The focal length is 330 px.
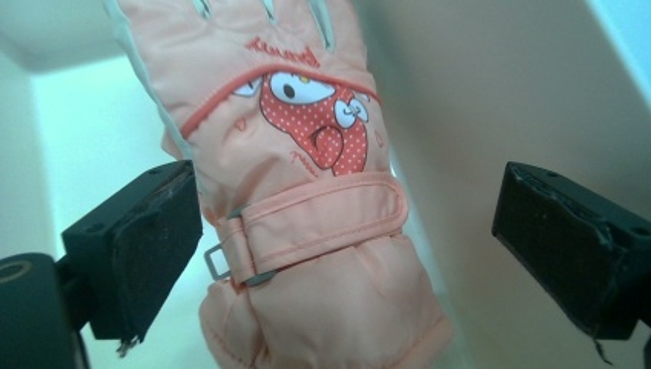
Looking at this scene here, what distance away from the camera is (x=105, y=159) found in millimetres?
194

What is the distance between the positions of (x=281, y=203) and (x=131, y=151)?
13.2cm

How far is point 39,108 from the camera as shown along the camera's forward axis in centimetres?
19.8

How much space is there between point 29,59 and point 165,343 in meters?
0.188

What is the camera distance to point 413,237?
201 millimetres

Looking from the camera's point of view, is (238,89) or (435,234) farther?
(435,234)

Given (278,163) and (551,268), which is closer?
(551,268)

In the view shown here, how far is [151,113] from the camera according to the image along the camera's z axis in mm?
204

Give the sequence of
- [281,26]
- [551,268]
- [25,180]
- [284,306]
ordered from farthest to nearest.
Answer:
[25,180], [281,26], [284,306], [551,268]

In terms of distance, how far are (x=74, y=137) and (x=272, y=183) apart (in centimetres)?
15.3

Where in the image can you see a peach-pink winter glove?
(307, 154)

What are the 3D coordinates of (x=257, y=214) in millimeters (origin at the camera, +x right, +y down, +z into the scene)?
(-23, 10, 113)

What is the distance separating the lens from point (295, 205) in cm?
11.5

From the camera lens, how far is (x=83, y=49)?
0.676 feet

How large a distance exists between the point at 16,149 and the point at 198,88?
141 millimetres

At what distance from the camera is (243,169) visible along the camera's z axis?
4.66 inches

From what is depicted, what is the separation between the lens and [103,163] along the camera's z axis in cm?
19.4

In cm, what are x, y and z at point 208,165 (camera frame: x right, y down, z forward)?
(-4.2, -0.7, 11.9)
